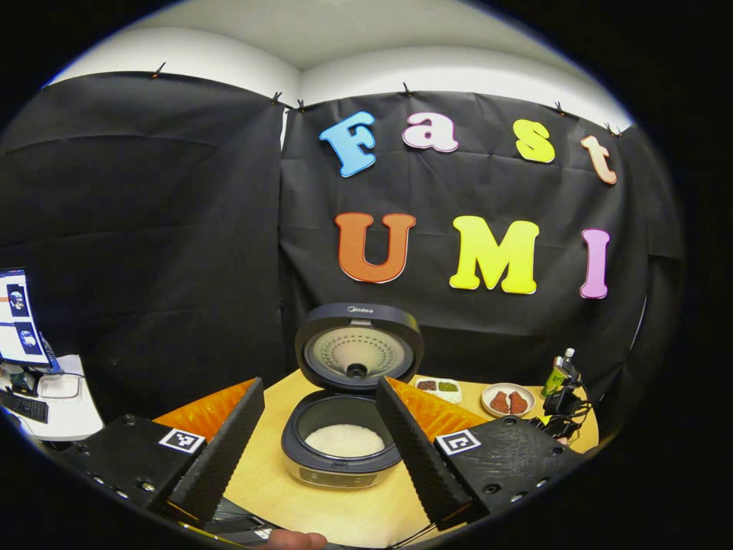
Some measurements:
Measure how far the spot at (422, 169) and the rice cooker at (342, 415) are from each other. Give it in mm. Reply in plain English.
Answer:
Approximately 916mm.
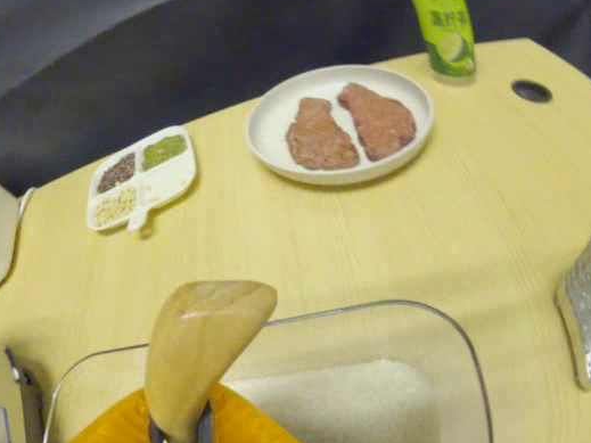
Measure how far the wooden spoon at (196, 359) and the spot at (47, 393) are from each other. Give it in mm. Reply in plain English.
Answer:
Approximately 308mm.
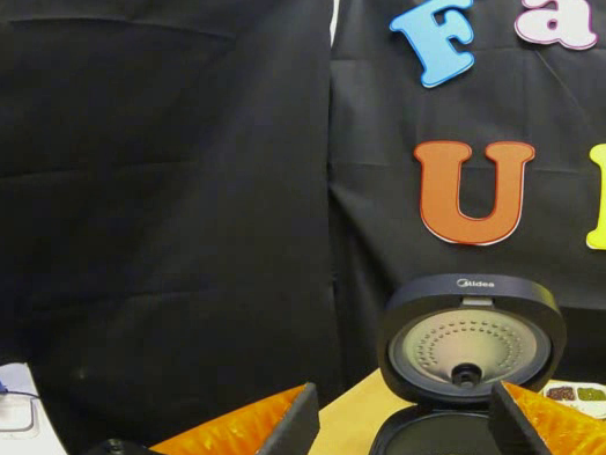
Measure how far the spot at (599, 34) and the spot at (462, 195) are from each other. Give it in mm. Reply in plain English.
Answer:
Approximately 619mm.
